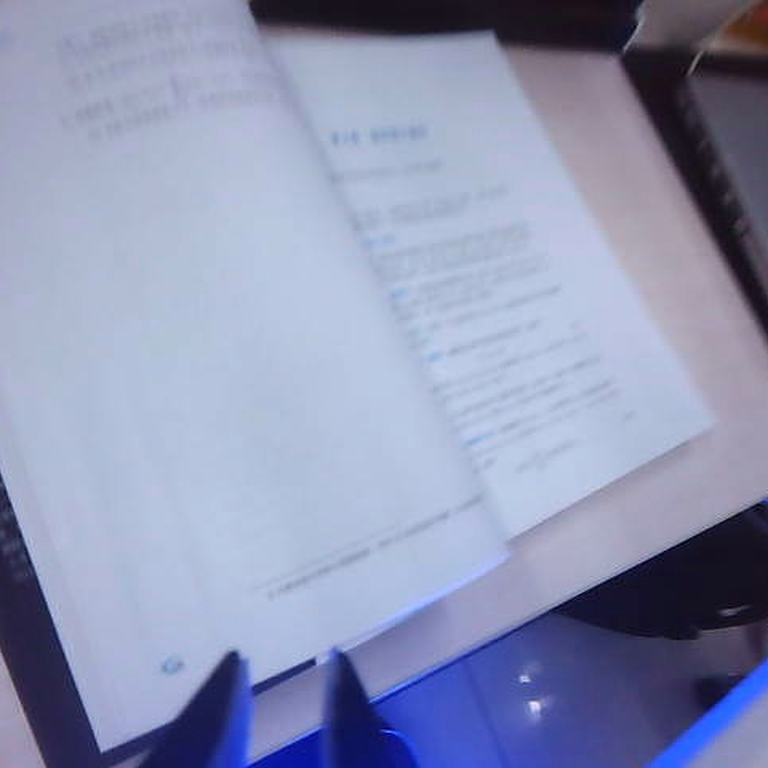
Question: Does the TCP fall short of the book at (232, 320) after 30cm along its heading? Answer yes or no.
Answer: No

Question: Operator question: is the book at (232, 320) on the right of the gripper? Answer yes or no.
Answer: No

